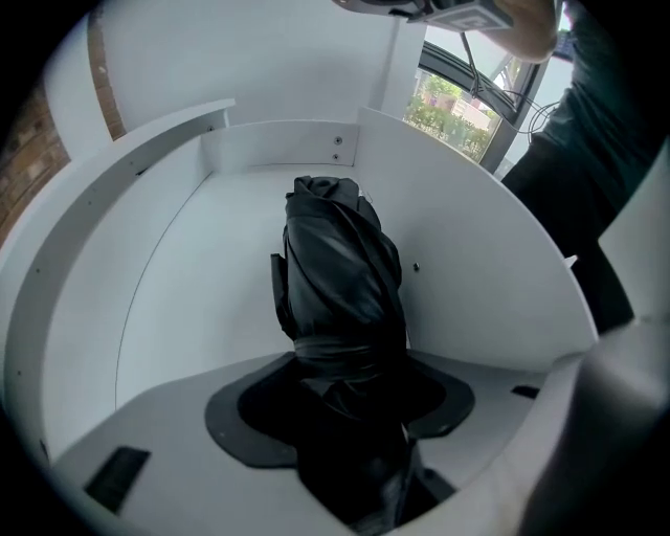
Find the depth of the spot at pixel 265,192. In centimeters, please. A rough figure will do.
It's 19cm away.
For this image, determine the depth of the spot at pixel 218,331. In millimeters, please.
99mm, roughly.
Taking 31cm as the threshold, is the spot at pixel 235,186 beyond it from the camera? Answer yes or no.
no
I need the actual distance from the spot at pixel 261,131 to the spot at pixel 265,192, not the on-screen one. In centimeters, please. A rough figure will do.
12cm or so.
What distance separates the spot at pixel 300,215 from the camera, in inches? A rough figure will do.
About 4in.
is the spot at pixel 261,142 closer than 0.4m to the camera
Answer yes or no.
yes
